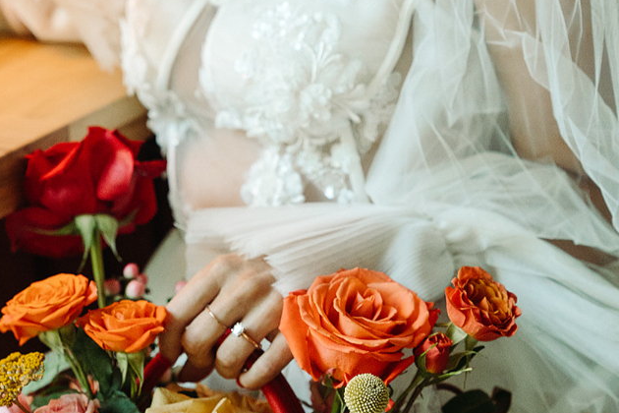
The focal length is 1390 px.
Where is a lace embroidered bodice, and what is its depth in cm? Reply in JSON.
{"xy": [264, 76], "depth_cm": 107.0}
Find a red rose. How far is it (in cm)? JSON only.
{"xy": [82, 191], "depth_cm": 102.5}
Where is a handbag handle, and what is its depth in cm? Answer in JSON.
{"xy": [271, 394], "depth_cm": 95.1}
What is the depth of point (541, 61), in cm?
98.3
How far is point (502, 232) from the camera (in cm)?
100.9
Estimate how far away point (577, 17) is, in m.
0.971
